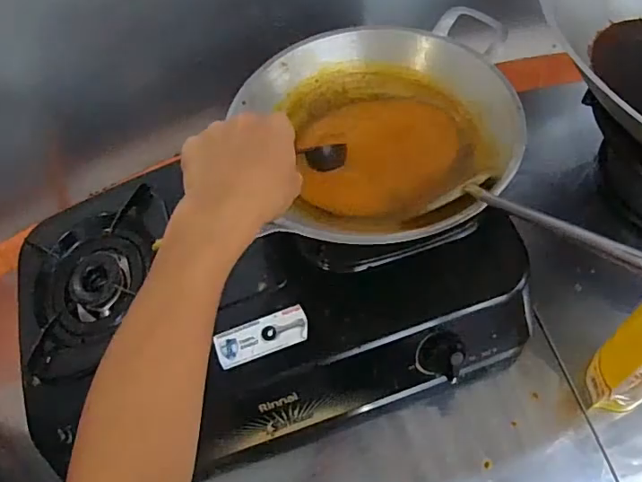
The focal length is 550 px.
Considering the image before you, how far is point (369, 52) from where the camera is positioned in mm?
627

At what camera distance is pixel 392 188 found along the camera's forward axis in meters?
0.56

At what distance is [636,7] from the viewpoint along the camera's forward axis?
0.63 meters

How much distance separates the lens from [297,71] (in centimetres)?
62.1

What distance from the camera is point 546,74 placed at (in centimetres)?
93.9

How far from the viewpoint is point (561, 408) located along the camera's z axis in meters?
0.56

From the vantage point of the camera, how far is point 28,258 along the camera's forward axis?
0.62m

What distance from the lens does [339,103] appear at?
62.9 cm

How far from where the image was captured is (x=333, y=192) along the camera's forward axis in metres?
0.56
